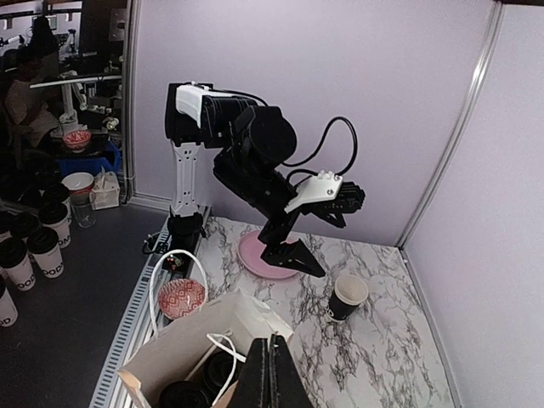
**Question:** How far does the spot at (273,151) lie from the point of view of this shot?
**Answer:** ~30.1 centimeters

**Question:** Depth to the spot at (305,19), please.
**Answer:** ~67.6 centimeters

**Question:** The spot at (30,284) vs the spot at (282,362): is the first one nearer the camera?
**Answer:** no

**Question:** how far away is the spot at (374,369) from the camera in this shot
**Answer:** ~59.5 centimeters

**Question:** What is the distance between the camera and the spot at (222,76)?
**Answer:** ~76.8 centimeters

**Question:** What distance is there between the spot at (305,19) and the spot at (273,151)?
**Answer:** ~58.2 centimeters

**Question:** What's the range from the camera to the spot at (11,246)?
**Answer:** ~50.5 centimeters

